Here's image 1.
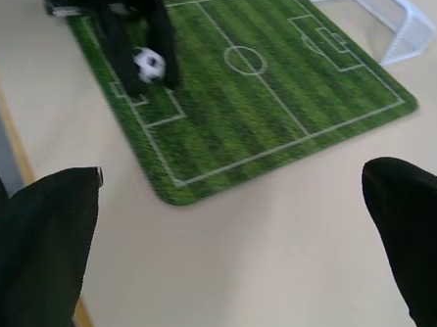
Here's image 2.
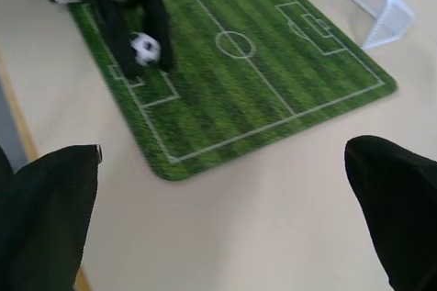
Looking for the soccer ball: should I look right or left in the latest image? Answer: left
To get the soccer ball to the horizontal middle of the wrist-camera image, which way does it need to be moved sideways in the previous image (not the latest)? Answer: right
